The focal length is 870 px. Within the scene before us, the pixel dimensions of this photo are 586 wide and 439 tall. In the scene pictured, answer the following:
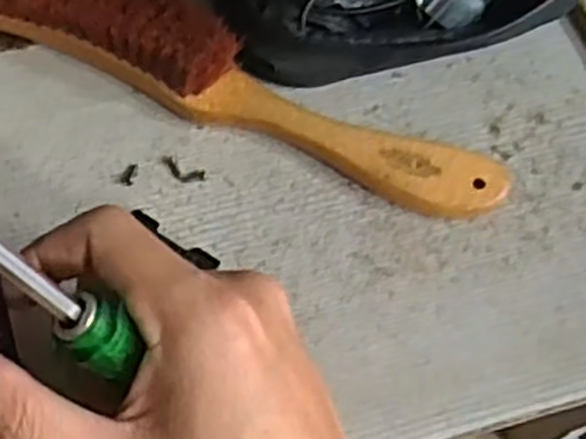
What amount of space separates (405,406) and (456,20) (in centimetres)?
15.5

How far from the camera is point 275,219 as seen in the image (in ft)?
1.154

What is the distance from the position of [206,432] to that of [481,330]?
138 millimetres

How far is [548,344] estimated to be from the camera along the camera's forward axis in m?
0.344

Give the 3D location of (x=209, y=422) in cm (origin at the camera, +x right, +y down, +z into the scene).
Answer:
(-2.3, 5.5, 24.3)

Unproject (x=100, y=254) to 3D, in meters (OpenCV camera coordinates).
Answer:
(-0.058, 0.011, 0.258)

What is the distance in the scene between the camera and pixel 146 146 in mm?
358

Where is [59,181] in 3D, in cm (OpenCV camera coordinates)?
(-9.5, -1.5, 34.8)

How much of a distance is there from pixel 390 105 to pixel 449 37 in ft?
0.133

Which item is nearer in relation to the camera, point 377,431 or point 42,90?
point 377,431

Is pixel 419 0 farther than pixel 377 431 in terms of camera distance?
Yes

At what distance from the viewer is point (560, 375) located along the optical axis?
1.107 feet

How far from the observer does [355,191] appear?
360mm

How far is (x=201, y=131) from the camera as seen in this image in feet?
1.187

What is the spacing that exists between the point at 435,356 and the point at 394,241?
0.151ft

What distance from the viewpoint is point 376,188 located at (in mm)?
354

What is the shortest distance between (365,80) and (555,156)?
0.083 meters

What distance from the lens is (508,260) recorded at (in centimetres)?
35.4

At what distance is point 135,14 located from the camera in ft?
1.103

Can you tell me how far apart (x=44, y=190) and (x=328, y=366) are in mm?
132
